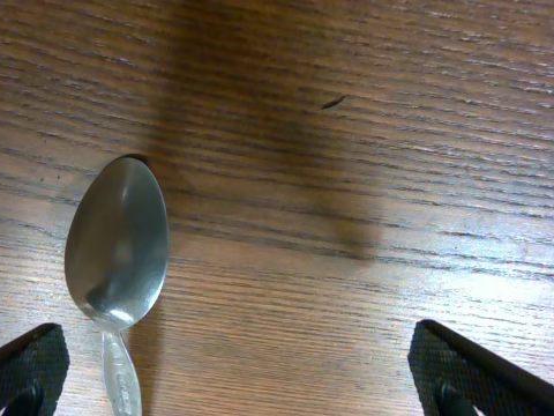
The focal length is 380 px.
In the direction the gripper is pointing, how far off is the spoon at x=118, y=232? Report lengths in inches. 0.5
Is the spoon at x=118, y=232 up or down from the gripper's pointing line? up
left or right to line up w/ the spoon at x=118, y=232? left
